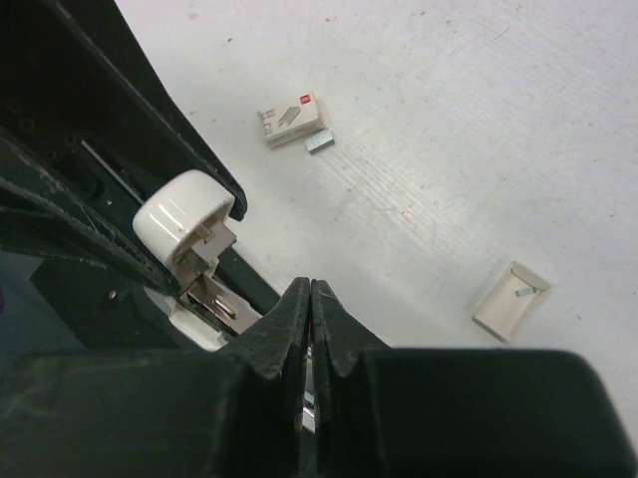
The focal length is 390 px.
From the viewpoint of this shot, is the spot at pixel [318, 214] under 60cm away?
yep
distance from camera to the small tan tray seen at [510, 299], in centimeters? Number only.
29.3
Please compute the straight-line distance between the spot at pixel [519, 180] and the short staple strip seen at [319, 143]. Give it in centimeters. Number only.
16.5
